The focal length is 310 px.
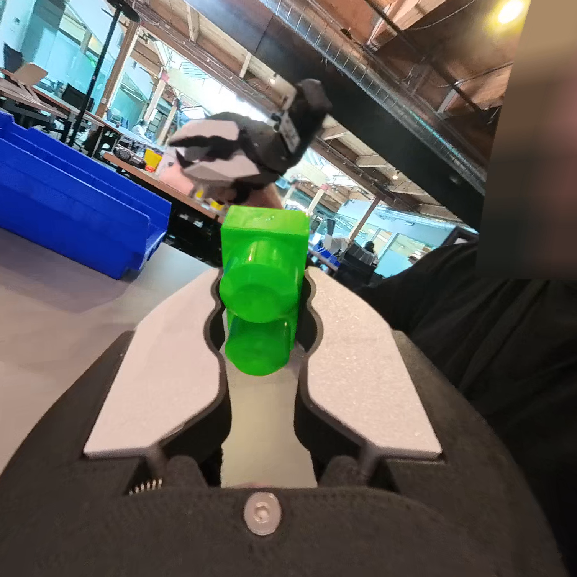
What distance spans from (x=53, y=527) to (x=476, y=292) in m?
0.43

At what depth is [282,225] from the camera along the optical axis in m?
0.11

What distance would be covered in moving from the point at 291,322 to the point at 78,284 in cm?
33.5

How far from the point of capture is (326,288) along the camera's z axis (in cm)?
11.3

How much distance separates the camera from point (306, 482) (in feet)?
0.91

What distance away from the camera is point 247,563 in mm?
42

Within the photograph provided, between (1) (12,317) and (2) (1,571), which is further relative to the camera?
(1) (12,317)

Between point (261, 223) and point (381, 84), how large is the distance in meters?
4.31

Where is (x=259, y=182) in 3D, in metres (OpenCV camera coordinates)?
(-0.038, -0.126, 0.370)

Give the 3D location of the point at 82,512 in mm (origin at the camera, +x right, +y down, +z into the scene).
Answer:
(-35, 38, 48)

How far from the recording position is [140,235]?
38.7 cm

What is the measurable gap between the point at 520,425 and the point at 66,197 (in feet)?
1.69

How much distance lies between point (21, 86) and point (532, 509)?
4.32m

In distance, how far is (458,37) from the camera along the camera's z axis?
3360mm

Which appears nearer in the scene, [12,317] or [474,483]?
[474,483]

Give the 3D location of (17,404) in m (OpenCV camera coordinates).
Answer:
(-0.179, 0.076, 0.185)

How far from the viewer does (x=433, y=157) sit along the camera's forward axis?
447.4 cm

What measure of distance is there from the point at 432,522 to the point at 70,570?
0.176 feet

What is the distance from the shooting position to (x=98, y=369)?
0.07 m

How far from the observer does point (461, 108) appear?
395.0 centimetres
